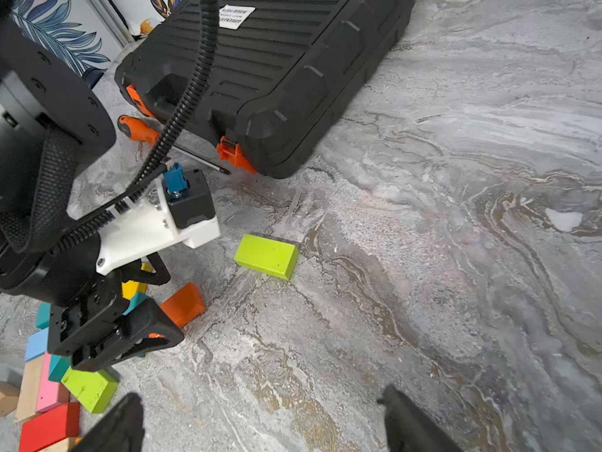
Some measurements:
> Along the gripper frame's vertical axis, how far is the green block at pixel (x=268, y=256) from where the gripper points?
Down 2.2 inches
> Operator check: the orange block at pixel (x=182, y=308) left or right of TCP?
Left
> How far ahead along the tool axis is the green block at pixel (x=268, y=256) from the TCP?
7.6 inches
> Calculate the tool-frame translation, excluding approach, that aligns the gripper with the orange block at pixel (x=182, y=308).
Left 3.4 inches and down 4.1 inches
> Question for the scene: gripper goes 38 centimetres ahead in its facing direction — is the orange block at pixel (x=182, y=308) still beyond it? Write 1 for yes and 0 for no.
0
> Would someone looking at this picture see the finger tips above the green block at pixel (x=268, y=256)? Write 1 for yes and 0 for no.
0
